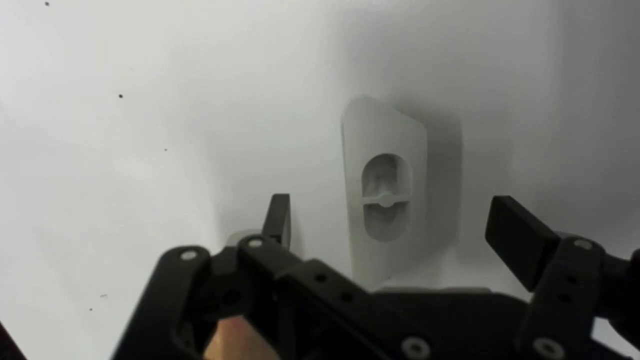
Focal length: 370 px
How far away does pixel (378,223) sit from the point where this was shot? Answer in cm. No need to be exact. -> 17 centimeters
Depth order question: does pixel (586,296) come after pixel (175,19) going away from the camera? True or false? -> False
Find the real distance, not the image one, between pixel (261,82) and pixel (586,296). Answer in cm. No need to be exact. -> 14 centimeters
From where the camera is, is pixel (73,314) the more distant one compared to pixel (622,25)? True or false? -> True
